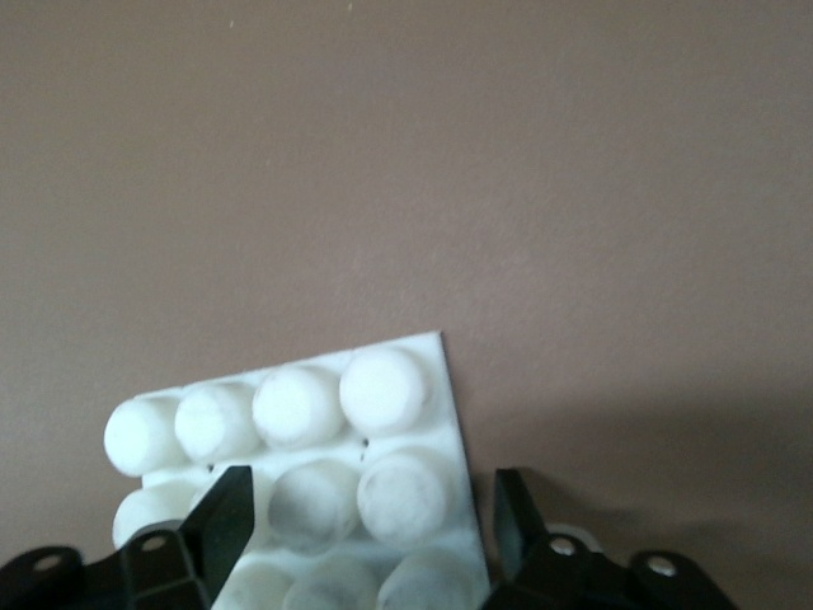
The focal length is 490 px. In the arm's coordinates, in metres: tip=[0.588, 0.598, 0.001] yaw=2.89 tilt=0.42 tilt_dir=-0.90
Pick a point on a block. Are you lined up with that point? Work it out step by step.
Block: pixel (346, 435)
Where the gripper would land: (377, 486)
Error right in the picture: about -0.010 m
Error up in the picture: about 0.017 m
Picture right, in the arm's axes = (cos(yaw), sin(yaw)) = (cos(2.89), sin(2.89)) = (-0.969, 0.249)
Picture up, in the arm's axes = (-sin(yaw), cos(yaw)) = (-0.249, -0.969)
Move = error right * picture right + error up * picture up = -0.010 * (-0.969, 0.249) + 0.017 * (-0.249, -0.969) = (0.005, -0.019) m
Goal = tip + move = (0.588, 0.598) + (0.005, -0.019) = (0.593, 0.579) m
Distance to move = sqrt(0.005^2 + (-0.019)^2) = 0.01965 m
Lined up (within 0.02 m)? 0.01965 < 0.02, so yes
